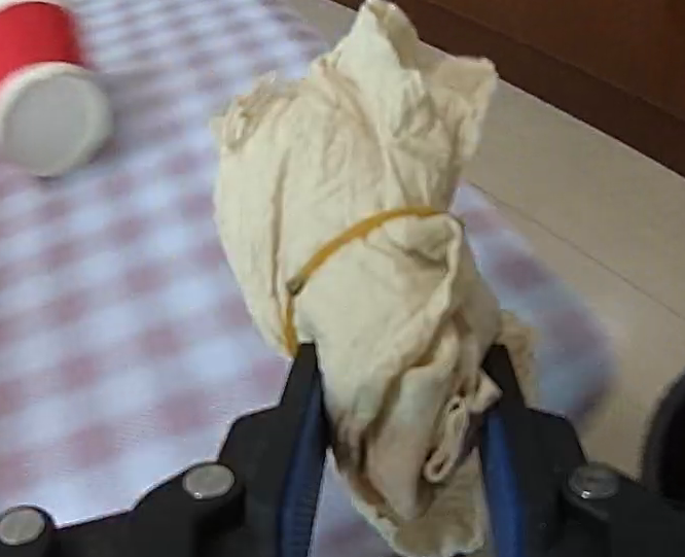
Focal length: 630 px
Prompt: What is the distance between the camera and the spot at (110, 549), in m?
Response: 0.07 metres.

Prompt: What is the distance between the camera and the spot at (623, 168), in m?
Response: 0.94 metres.

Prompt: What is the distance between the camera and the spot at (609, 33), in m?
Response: 0.87 metres.

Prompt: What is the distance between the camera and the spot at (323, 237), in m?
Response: 0.11 metres.

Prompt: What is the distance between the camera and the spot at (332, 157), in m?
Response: 0.12 metres.

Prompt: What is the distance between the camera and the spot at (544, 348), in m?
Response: 0.19 metres.

